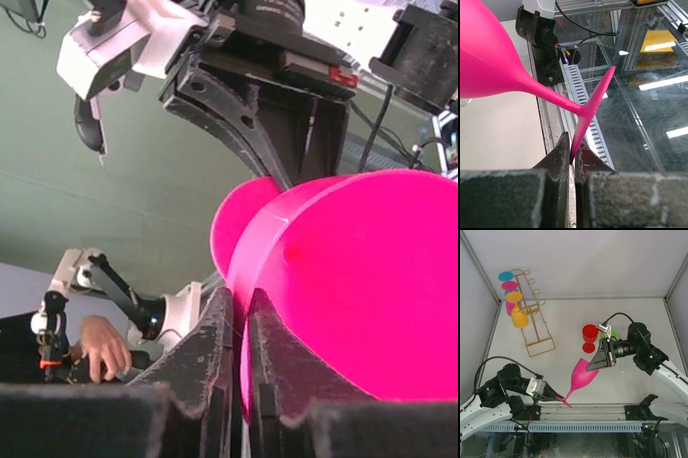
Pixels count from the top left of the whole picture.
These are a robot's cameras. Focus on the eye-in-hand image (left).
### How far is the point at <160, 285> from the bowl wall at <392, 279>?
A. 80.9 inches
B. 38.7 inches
A

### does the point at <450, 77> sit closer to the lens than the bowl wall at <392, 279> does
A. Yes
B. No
B

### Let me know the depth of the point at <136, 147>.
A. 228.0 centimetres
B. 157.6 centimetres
B

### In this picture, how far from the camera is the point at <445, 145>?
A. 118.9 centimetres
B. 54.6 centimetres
B

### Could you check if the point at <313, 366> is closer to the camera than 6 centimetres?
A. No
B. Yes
A

